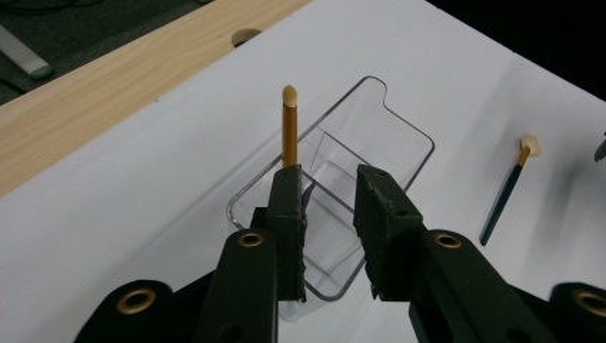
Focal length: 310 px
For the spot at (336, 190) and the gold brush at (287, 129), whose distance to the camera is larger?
The spot at (336, 190) sits farther back.
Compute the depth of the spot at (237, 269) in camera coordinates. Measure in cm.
6 cm or so.
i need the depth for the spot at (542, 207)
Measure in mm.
The depth is 302 mm.
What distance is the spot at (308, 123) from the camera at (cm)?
The spot at (308, 123) sits about 30 cm away.
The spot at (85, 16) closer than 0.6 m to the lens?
Nope.
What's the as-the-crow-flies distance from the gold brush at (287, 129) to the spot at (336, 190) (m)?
Around 0.13 m, point to point.
